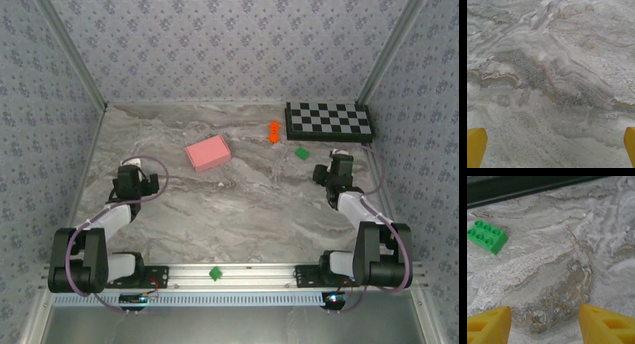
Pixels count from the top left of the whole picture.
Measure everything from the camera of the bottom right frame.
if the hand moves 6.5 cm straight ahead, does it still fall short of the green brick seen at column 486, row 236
yep
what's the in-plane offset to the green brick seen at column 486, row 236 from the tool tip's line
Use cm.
left 7.8 cm, then up 2.2 cm
